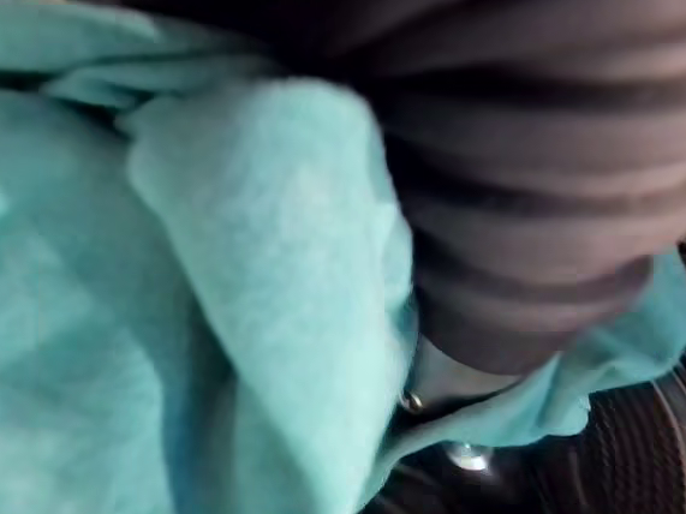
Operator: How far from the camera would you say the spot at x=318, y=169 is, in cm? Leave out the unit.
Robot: 6.3
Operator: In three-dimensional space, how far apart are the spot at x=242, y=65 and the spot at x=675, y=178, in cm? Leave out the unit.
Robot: 7.6
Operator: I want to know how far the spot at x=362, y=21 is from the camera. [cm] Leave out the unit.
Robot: 5.4
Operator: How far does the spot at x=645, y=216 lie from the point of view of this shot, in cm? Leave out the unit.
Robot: 5.9
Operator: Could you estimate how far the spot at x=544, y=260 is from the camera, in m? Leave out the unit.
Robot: 0.065
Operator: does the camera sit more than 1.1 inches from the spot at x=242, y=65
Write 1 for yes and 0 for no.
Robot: 1
